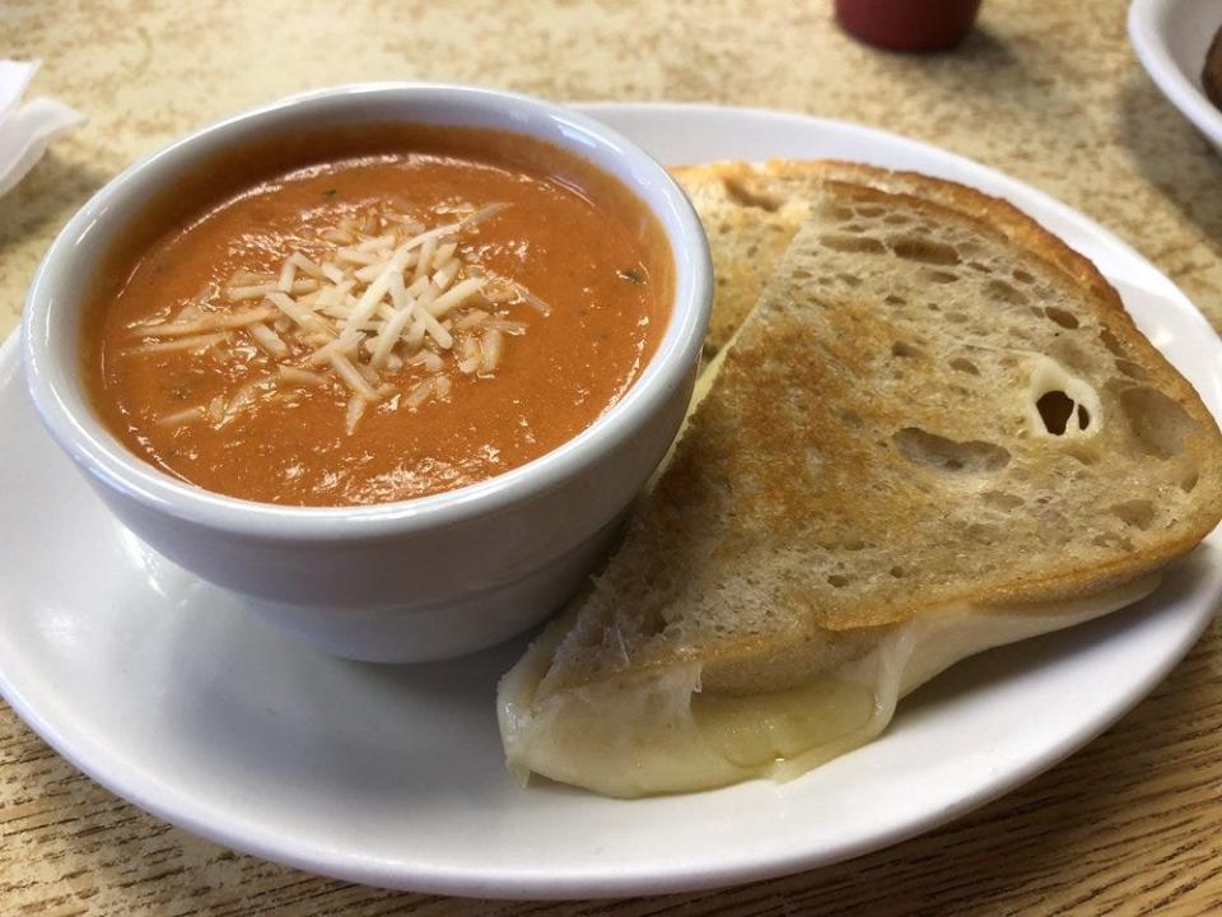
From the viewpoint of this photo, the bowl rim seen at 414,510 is 26 cm away.
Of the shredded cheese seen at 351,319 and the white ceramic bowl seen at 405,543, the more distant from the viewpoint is the shredded cheese.
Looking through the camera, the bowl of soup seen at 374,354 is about 29 cm away.
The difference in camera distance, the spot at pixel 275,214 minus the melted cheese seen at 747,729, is 5 cm.
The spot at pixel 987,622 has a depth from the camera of 29 cm.
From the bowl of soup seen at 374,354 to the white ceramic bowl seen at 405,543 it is 5 cm.
